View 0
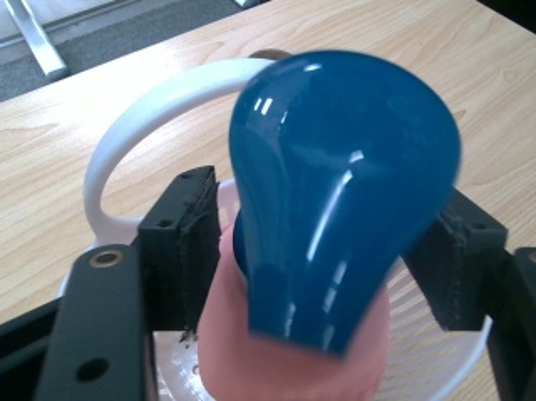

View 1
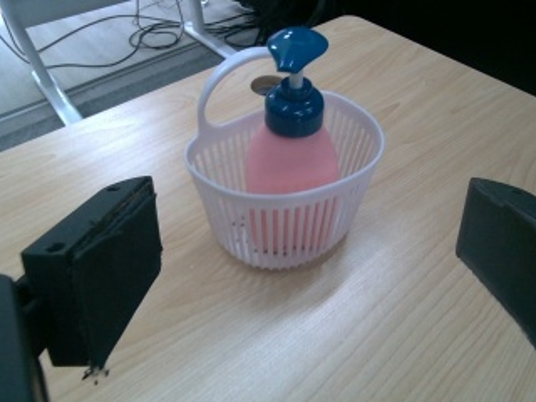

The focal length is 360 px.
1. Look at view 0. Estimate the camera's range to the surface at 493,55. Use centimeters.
32.9
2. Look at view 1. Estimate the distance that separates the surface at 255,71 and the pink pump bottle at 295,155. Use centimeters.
30.8
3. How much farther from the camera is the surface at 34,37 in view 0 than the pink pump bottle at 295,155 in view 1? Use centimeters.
106.7
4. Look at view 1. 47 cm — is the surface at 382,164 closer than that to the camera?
yes
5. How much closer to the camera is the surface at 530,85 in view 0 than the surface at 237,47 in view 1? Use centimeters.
152.4
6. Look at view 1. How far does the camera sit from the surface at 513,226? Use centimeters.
7.7
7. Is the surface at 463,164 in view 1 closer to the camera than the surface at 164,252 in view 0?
no
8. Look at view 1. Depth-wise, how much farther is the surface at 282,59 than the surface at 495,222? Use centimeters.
9.5
